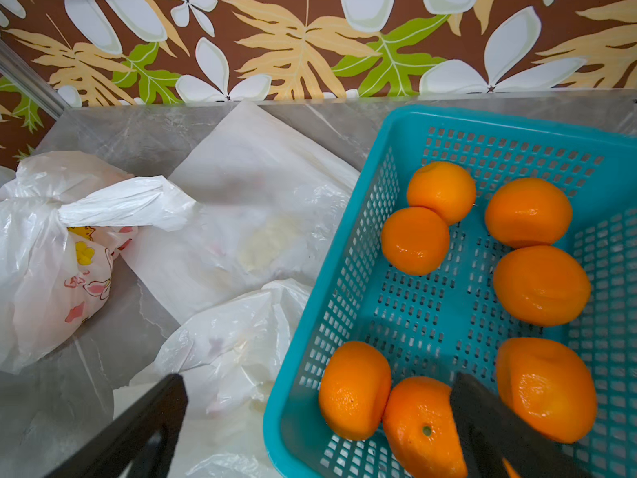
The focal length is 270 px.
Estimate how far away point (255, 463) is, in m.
0.236
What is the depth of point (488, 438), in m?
0.076
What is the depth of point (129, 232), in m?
0.413
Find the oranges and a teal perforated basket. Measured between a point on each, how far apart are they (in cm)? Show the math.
Oranges: at (541, 285), depth ≈ 25.8 cm
Teal perforated basket: at (520, 124), depth ≈ 28.0 cm
Gap across the image ≈ 14.9 cm
Depth gap = 28.0 - 25.8 = 2.2 cm
Total distance = sqrt(gap across the image^2 + depth gap^2) = sqrt(14.9^2 + 2.2^2) = 15.1 cm
